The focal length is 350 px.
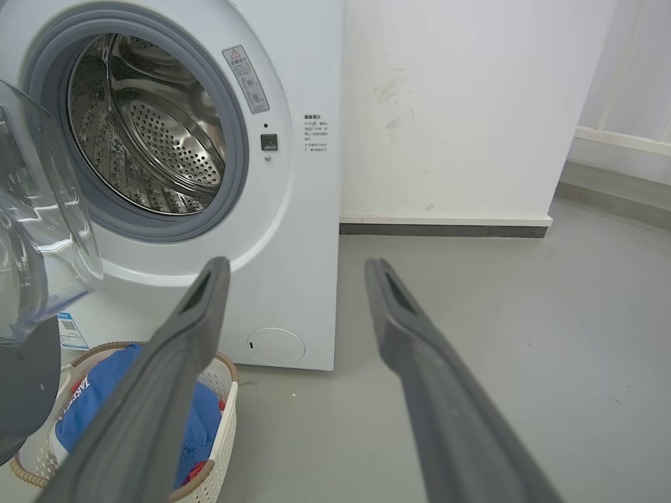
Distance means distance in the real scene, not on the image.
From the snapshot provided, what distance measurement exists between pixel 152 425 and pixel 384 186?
109.0 cm

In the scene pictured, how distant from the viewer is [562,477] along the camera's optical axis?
0.58m

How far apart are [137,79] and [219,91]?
0.49 meters

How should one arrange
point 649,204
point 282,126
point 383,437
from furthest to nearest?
point 649,204 > point 383,437 > point 282,126

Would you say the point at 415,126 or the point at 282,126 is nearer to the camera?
the point at 282,126

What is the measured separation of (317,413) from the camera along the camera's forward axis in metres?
0.66

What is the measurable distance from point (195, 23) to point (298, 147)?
18.9cm

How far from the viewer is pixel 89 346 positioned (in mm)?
688

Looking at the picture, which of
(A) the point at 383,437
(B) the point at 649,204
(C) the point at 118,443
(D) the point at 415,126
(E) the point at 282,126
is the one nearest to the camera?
(C) the point at 118,443

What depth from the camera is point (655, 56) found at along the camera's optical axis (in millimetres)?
1316

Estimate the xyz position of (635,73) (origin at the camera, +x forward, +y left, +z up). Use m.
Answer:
(1.373, -1.116, 0.665)

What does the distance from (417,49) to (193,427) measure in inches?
38.70

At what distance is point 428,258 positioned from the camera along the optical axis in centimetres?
110.8

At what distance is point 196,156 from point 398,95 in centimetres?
56.7

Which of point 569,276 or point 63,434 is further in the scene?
point 569,276

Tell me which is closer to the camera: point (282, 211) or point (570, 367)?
point (282, 211)

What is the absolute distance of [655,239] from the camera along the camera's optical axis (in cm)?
121.7

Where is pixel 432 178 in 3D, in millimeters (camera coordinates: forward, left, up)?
(1094, -289, 223)

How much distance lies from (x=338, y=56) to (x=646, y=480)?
791mm

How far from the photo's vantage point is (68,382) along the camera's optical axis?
50.7cm

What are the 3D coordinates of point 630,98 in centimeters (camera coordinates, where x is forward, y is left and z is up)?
(141.6, -112.8, 58.9)

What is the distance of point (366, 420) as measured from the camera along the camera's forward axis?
65.2 centimetres

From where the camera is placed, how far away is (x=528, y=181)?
110.7 cm
